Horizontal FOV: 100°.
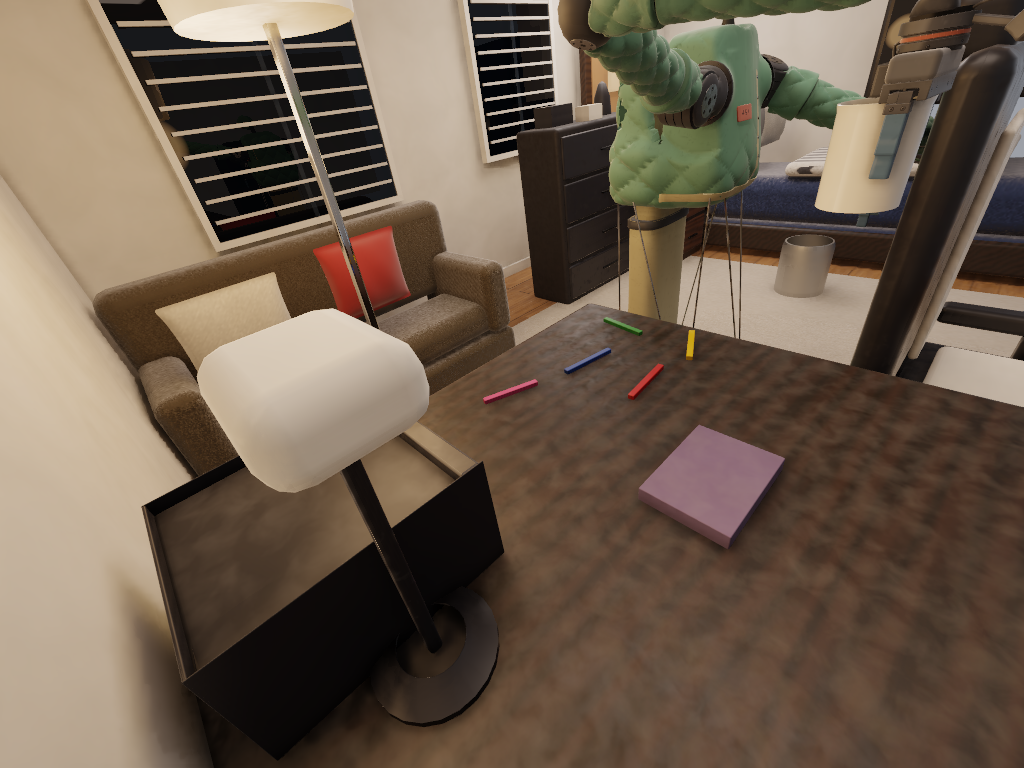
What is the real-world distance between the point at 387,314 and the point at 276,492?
9.736 feet

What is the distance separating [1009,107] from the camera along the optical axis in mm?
915

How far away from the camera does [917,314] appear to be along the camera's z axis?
1.014 m

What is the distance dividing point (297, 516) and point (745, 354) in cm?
107.2

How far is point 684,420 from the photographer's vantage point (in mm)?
930

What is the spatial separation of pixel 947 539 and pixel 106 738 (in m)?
1.037

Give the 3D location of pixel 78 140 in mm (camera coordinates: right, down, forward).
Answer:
(-2064, -1160, 2039)

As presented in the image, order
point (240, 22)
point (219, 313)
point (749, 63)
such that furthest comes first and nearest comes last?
1. point (219, 313)
2. point (749, 63)
3. point (240, 22)

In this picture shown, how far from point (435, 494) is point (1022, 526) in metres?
0.864

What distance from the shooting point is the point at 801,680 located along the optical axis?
515 mm

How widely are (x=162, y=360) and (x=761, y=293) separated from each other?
363.1cm

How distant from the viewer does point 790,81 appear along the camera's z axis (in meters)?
1.360

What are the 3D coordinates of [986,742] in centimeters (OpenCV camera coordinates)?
(49.7, 37.5, 44.8)

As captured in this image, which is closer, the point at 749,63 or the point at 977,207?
the point at 977,207

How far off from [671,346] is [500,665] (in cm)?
91.0

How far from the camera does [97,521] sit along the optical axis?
2.095ft

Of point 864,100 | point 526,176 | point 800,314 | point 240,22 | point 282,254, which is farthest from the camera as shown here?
point 526,176

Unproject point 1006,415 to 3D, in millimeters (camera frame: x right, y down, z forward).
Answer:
(944, 60, 817)

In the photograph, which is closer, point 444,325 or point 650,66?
point 650,66

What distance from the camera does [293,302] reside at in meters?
2.345

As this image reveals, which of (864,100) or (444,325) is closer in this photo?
(864,100)

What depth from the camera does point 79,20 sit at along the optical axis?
1.929 m

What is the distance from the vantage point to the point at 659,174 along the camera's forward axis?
4.524 feet
